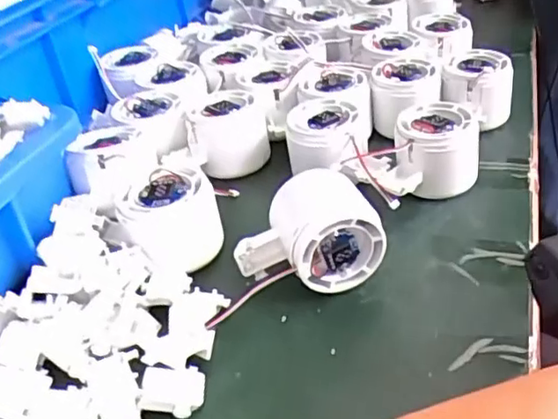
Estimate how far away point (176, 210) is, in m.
0.361
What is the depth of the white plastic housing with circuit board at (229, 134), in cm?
47.5
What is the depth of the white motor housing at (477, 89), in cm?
51.9
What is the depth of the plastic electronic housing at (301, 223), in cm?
36.9
